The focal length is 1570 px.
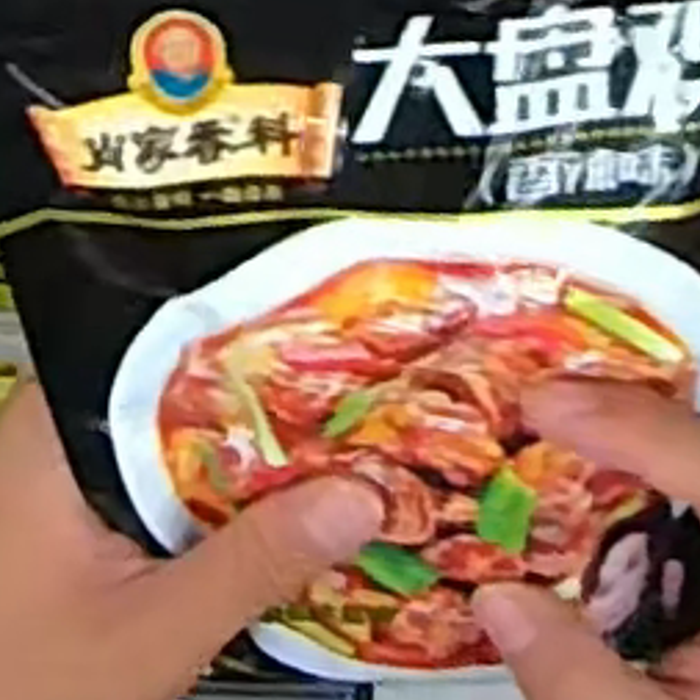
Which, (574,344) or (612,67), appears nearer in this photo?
(612,67)

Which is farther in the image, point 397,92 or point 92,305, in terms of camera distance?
point 92,305

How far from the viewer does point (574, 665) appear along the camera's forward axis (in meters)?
0.335

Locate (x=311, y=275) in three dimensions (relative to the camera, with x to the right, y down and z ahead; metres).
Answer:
(-0.007, -0.013, 0.285)

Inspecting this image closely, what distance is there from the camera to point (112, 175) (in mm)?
270

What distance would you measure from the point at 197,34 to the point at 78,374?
8.3cm

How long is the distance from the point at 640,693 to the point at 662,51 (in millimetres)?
140

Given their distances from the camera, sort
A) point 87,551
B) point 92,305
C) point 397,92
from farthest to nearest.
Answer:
point 87,551
point 92,305
point 397,92

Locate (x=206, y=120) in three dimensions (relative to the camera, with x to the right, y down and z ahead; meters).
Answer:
(-0.024, -0.039, 0.268)

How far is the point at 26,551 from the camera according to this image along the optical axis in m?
0.337

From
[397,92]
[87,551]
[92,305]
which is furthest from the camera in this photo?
[87,551]

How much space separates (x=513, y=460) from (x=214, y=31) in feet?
0.363

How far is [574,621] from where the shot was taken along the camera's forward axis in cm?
33.7

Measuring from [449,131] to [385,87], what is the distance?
0.014 m

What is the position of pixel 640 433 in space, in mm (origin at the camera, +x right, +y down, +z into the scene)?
(55, 16, 301)

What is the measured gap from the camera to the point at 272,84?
0.265m

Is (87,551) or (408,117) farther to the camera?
(87,551)

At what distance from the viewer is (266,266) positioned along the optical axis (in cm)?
28.3

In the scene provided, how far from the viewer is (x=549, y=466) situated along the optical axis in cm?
31.7

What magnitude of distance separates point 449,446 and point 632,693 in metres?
0.068

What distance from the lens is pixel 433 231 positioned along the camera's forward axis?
281 millimetres

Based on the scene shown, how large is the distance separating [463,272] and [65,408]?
87 millimetres

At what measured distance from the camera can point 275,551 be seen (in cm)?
33.0
